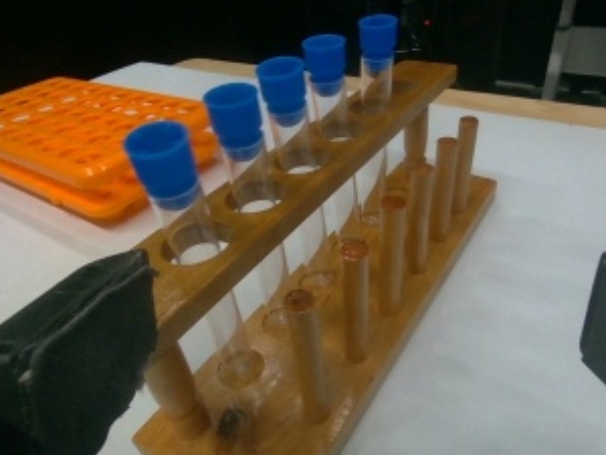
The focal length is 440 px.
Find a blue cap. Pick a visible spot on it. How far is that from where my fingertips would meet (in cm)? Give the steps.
Where the fingertips would meet: pixel (357, 267), depth: about 11.2 cm
Blue cap: pixel (233, 106), depth: about 12.4 cm
Forward = object depth - fingertip depth = 12.4 - 11.2 = 1.2 cm
Right of the fingertips: about -3.4 cm
Down from the fingertips: about -4.5 cm
Total distance = sqrt(forward^2 + right^2 + down^2) = sqrt(1.2^2 + (-3.4)^2 + (-4.5)^2) = 5.8 cm
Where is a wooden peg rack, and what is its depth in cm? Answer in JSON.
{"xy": [283, 449], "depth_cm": 15.7}
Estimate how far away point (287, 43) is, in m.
1.609
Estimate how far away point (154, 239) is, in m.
0.144
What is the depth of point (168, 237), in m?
0.124
